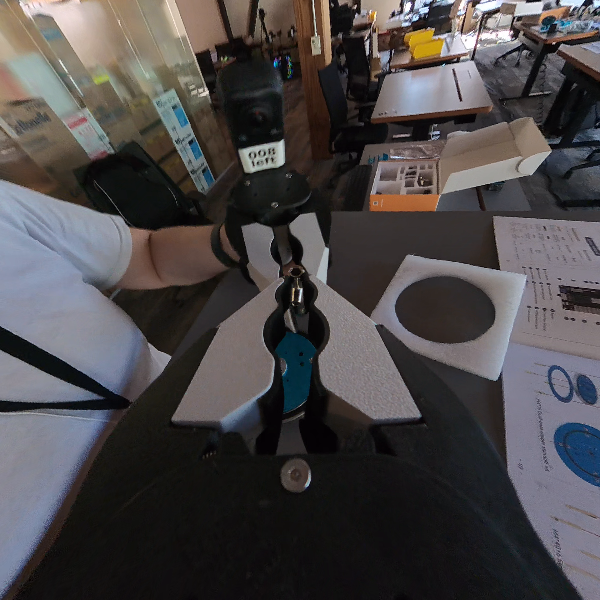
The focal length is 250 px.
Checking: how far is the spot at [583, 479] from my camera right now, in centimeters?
It's roughly 16.9 centimeters from the lens.
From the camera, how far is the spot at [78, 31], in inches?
Estimated at 75.6 inches.
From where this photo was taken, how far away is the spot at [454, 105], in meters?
I'd say 1.727 meters.
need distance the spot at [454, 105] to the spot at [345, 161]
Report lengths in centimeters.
My estimate is 148.3 centimeters.
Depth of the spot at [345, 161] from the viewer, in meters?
3.076 meters or so.
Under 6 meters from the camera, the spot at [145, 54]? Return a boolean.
True
